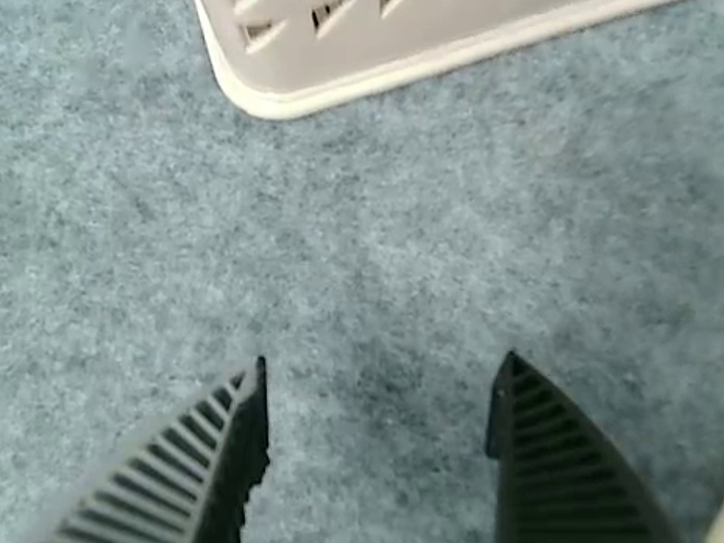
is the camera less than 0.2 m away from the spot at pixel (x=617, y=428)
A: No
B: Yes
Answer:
B
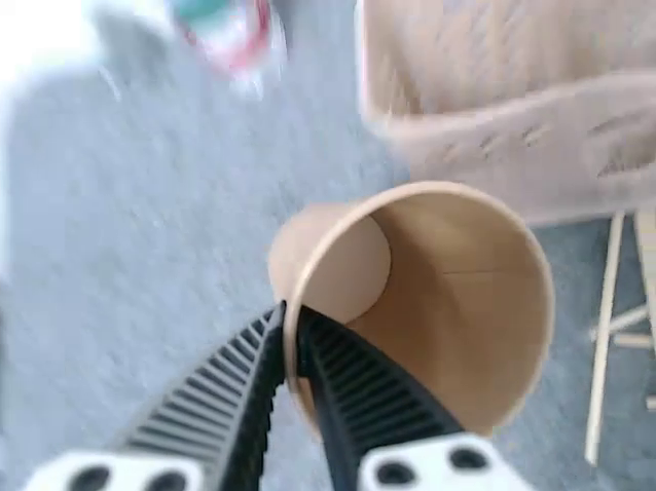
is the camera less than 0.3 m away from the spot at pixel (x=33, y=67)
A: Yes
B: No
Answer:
B
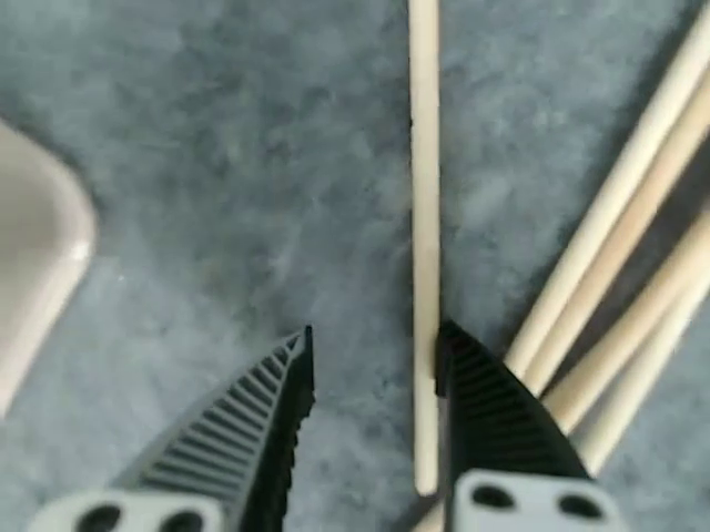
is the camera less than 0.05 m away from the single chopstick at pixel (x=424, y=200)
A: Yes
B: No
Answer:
B
